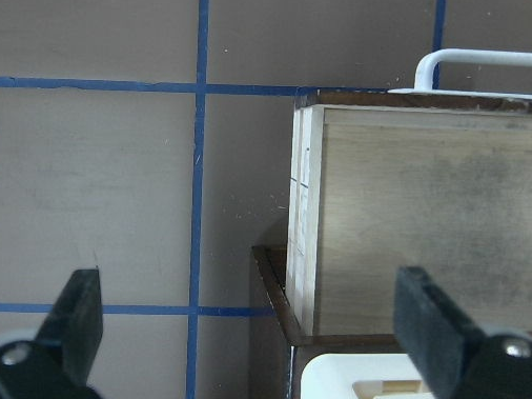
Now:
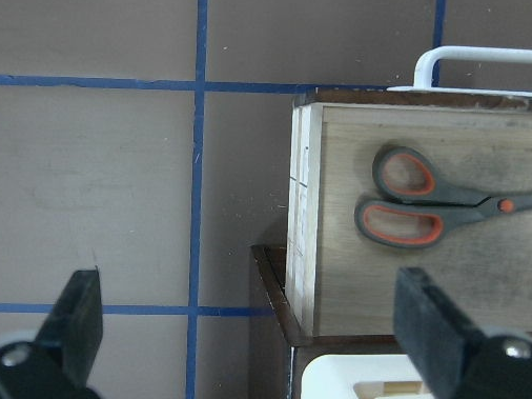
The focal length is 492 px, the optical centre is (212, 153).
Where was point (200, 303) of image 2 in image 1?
[200, 303]
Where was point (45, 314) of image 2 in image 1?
[45, 313]
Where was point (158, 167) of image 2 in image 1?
[159, 168]
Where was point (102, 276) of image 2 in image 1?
[102, 276]
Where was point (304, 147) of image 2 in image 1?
[305, 149]
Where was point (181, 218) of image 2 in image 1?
[182, 219]
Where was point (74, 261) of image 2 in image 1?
[74, 262]
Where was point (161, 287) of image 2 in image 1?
[162, 288]
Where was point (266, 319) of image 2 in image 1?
[267, 319]
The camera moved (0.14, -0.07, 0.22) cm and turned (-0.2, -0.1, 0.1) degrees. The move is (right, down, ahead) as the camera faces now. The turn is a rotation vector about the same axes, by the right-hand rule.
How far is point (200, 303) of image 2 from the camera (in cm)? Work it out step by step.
In image 1: (200, 303)
Lens distortion: small
With the camera's turn undone = (200, 303) rotated by (0.2, 0.1, -0.1) degrees = (201, 301)
Shift in y = 301 - 303 = -2 px, too small to triangulate
Depth by eye ≈ 52.0 cm
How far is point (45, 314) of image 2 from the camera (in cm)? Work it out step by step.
In image 1: (45, 313)
Lens distortion: small
With the camera's turn undone = (45, 313) rotated by (0.2, 0.1, -0.1) degrees = (46, 311)
Shift in y = 311 - 314 = -3 px, too small to triangulate
Depth by eye ≈ 51.6 cm
